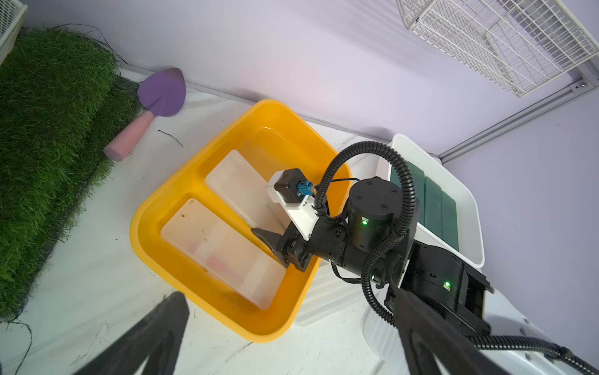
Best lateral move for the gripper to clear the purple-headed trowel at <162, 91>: right.
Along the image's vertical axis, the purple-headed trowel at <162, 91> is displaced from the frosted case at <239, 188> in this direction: up.
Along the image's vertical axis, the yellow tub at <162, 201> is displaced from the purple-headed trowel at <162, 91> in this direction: down.
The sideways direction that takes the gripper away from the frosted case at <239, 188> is right.
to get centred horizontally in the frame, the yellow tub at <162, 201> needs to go right.
